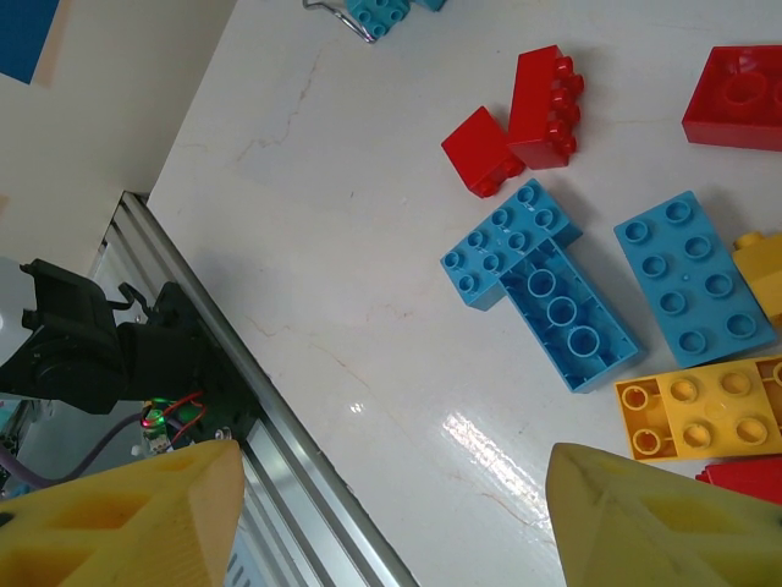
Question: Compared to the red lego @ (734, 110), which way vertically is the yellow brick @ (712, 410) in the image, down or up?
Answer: down

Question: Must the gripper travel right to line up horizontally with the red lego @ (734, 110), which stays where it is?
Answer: yes

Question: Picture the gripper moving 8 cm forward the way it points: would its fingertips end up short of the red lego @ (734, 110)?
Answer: yes

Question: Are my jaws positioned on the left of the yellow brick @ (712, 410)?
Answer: yes

